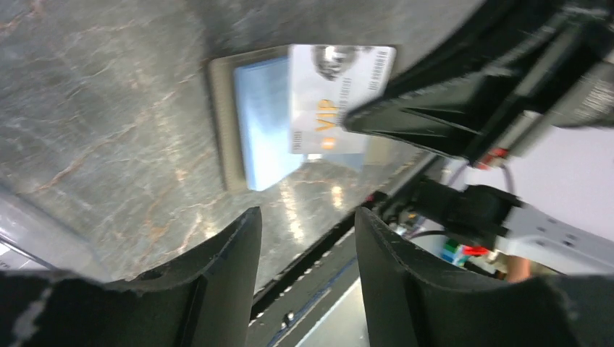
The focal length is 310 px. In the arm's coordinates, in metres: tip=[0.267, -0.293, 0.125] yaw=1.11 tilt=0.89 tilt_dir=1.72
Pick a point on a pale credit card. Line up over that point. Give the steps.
Pale credit card: at (339, 74)
Spot straight below the gripper: (196, 155)
Gap right in the image ≈ 0.051 m
Gap up in the image ≈ 0.058 m
Image right, in the arm's axes = (cos(yaw), sin(yaw)) = (cos(1.11), sin(1.11)) = (0.445, 0.896)
Image up, in the arm's axes = (-sin(yaw), cos(yaw)) = (-0.896, 0.445)
Move = gap right × image right + gap up × image up = 0.051 × (0.445, 0.896) + 0.058 × (-0.896, 0.445) = (-0.029, 0.072) m
New position = tip + move = (0.267, -0.293) + (-0.029, 0.072) = (0.238, -0.221) m
Length of the move = √((-0.029)² + 0.072²) = 0.078 m
Lined up before moving (within 0.02 m)? 0.078 ≥ 0.02, so no
